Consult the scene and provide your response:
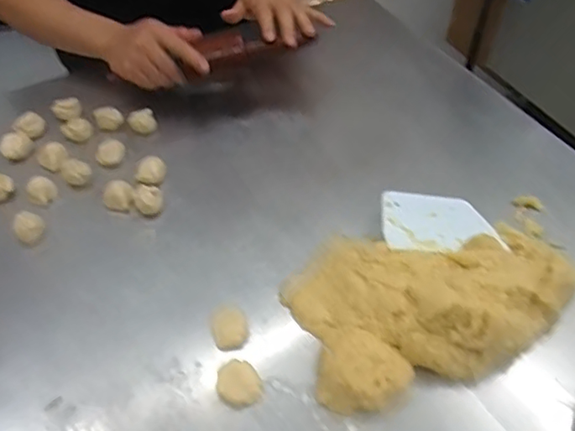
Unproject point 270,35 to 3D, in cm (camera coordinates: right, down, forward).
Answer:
(-2.3, -25.0, 78.6)

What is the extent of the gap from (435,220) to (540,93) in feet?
5.677

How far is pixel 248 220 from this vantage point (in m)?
0.703

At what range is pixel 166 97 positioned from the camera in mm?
818

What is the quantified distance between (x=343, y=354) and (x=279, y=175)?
0.287 m

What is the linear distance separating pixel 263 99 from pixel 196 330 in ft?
1.301

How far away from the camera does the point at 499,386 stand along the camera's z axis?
0.551 m

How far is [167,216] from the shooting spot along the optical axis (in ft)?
2.284

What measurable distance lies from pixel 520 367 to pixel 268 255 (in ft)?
0.964

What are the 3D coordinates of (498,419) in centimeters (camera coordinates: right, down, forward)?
(19.5, 18.9, 52.4)

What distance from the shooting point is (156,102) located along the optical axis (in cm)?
81.7

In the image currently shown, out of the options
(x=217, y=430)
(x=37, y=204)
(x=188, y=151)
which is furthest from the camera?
(x=188, y=151)

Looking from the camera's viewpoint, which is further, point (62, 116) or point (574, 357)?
point (62, 116)

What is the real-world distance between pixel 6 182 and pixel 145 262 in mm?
207

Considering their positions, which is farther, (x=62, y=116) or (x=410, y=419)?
(x=62, y=116)

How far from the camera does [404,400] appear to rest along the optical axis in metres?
0.534

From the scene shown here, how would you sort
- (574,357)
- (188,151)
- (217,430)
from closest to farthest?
(217,430), (574,357), (188,151)

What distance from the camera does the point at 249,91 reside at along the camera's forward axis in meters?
0.841

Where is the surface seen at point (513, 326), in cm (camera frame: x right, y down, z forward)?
(21.2, 10.4, 53.1)

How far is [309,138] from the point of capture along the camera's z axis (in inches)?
31.18

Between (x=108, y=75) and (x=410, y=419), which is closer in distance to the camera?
(x=410, y=419)

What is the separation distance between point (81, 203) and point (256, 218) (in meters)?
0.218

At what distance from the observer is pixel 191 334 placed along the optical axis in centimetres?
59.2
